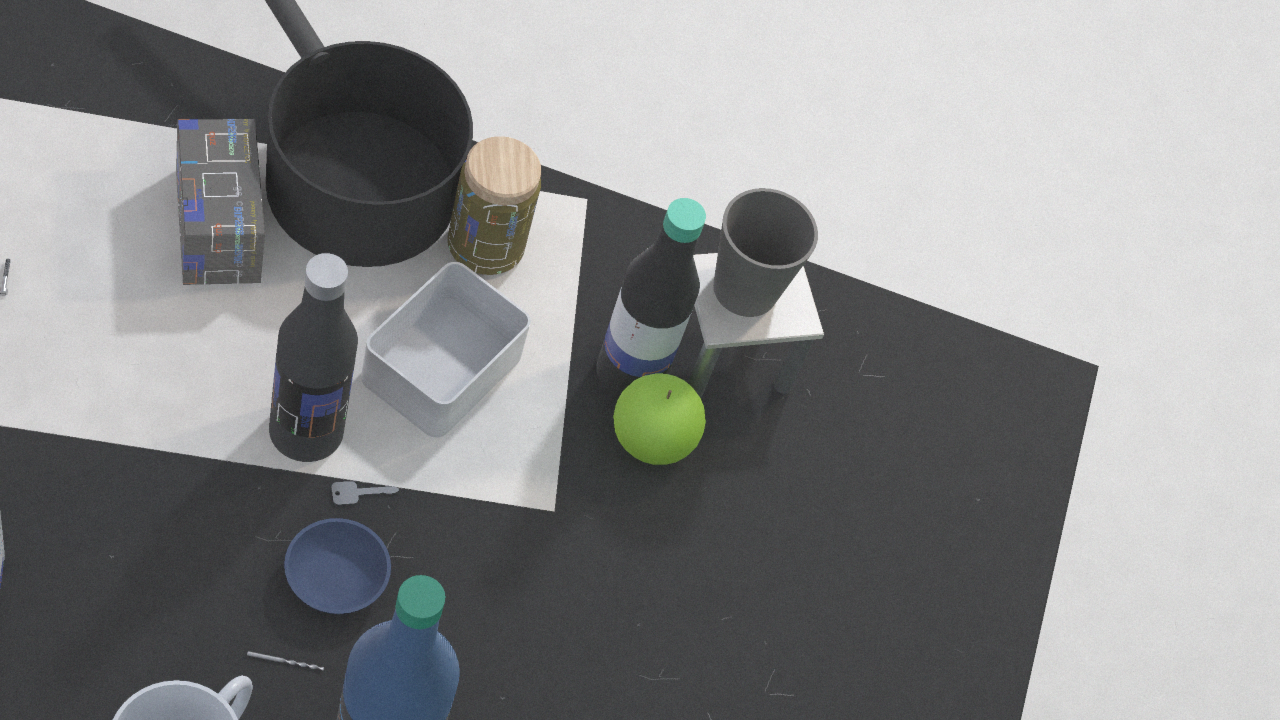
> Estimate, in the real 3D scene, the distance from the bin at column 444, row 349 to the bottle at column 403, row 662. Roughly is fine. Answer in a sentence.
The real-world distance between the bin at column 444, row 349 and the bottle at column 403, row 662 is approximately 0.5 m.
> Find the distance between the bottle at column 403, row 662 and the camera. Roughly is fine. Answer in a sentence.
The bottle at column 403, row 662 sits 1.5 m from the camera.
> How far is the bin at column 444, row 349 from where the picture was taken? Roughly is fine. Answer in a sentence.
Looking through the camera, the bin at column 444, row 349 is about 1.9 m away.
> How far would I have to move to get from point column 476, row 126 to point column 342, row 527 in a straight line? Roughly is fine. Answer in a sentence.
The Euclidean distance from point column 476, row 126 to point column 342, row 527 measures 1.3 m.
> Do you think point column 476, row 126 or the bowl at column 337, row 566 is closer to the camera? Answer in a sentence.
Of the bowl at column 337, row 566 and point column 476, row 126, the one nearer the lens is the bowl at column 337, row 566.
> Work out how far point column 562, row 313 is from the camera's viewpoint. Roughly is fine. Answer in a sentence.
Point column 562, row 313 has a depth from the camera of 1.9 m.
